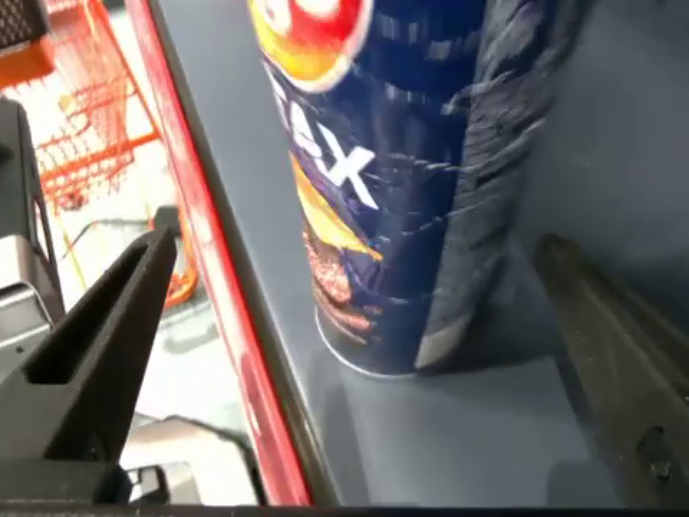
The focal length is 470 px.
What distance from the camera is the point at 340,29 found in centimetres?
7.6

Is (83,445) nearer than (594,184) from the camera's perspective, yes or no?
Yes

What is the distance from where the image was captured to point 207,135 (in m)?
0.297

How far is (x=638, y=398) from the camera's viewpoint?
3.42 inches

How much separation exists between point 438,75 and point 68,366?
0.082m

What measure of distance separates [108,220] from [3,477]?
1491 mm

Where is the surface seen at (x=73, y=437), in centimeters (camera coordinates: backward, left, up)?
(-7.2, 4.2, -2.8)

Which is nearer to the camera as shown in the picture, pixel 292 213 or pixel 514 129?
pixel 514 129

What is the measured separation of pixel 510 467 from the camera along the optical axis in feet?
0.609

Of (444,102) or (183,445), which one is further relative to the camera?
(183,445)

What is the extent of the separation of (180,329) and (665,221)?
1.092 m

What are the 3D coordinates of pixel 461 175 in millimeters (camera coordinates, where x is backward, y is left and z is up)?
(-99, -24, 17)

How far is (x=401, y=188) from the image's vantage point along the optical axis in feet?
0.334

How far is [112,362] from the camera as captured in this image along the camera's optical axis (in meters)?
0.087

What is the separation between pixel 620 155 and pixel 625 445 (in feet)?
0.725

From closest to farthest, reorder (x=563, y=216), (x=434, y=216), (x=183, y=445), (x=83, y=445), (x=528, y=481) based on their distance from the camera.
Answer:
1. (x=83, y=445)
2. (x=434, y=216)
3. (x=528, y=481)
4. (x=563, y=216)
5. (x=183, y=445)

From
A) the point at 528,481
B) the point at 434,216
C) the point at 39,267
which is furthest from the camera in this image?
the point at 39,267

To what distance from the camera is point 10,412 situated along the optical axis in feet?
0.229

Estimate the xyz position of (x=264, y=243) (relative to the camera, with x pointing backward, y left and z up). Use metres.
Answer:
(-0.250, 0.042, 0.008)

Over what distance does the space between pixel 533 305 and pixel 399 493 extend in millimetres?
102

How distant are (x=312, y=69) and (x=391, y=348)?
0.114m

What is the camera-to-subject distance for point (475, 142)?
0.091 meters

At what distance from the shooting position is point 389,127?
88 mm
